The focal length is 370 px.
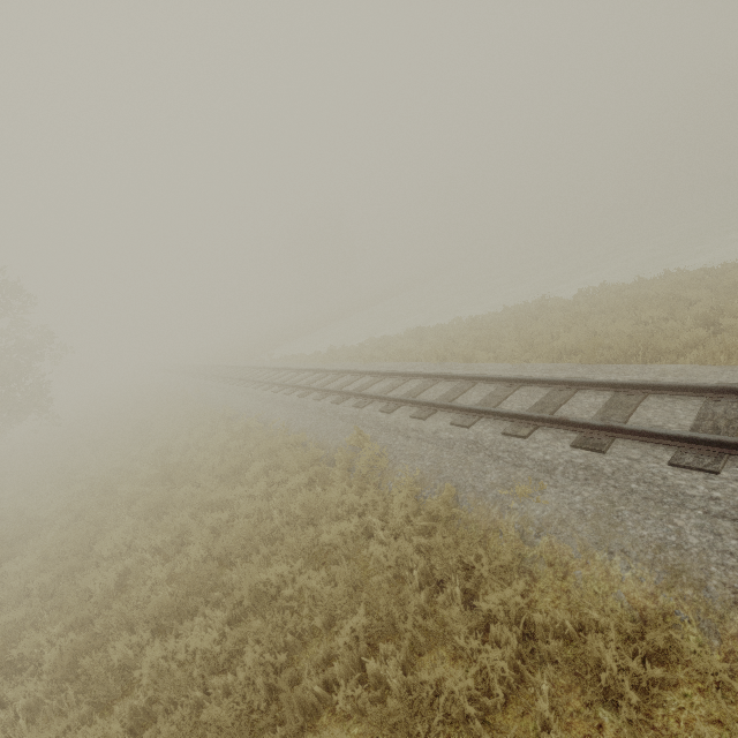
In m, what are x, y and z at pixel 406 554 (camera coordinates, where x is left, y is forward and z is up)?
(-0.52, 5.17, -2.59)

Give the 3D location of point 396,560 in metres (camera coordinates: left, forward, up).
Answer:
(-0.40, 5.46, -2.84)

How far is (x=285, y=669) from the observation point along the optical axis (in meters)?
4.24

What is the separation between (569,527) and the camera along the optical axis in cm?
457

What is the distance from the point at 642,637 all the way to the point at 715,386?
4.11 meters

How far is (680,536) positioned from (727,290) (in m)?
11.6

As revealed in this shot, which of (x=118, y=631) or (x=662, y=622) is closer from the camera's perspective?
(x=662, y=622)

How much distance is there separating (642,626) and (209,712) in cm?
449

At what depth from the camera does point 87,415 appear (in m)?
28.6

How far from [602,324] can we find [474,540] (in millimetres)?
9720

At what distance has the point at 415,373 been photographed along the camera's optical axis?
11055 millimetres

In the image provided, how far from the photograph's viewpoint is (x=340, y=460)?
26.8 ft

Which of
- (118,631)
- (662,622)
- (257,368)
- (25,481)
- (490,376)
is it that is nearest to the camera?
(662,622)

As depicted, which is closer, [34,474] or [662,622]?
[662,622]

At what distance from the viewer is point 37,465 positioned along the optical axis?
1791cm

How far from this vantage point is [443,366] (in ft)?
40.0

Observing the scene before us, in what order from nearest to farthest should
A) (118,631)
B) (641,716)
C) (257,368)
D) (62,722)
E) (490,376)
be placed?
(641,716)
(62,722)
(118,631)
(490,376)
(257,368)

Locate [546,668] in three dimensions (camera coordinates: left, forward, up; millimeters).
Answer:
(-1719, 3584, -2906)

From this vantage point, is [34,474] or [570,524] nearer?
[570,524]

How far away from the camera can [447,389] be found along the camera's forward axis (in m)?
9.67

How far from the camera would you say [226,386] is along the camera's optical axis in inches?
798
